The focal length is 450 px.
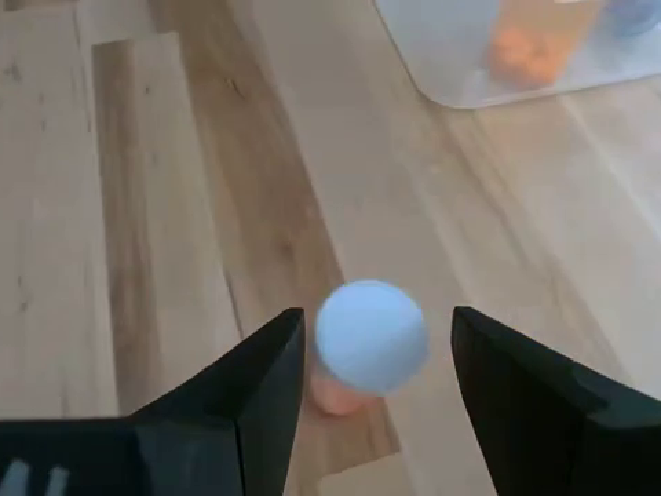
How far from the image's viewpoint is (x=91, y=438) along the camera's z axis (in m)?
0.035

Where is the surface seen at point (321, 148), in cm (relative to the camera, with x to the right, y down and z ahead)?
(-0.4, -4.5, 20.1)

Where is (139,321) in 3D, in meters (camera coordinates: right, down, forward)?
(-0.069, 0.027, 0.164)

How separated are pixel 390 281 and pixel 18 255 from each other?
0.145 metres

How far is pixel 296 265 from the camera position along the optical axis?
6.87 inches

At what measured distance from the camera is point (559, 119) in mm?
210

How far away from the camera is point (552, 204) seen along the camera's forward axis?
0.188 m

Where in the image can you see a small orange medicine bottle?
(340, 393)

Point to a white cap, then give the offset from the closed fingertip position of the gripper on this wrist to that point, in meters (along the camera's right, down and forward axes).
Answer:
(371,335), offset (-0.005, 0.001, -0.009)

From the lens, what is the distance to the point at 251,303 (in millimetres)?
167

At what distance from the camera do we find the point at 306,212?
7.29 inches

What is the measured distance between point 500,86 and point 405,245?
0.343 ft

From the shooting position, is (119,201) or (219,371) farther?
(119,201)

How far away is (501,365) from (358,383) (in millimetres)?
33

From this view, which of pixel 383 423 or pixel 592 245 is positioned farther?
pixel 592 245

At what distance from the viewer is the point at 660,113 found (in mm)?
213

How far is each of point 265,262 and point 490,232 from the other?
93 millimetres

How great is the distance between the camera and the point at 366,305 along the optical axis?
0.102 meters

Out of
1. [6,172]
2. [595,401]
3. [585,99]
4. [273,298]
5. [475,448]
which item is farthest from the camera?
[585,99]
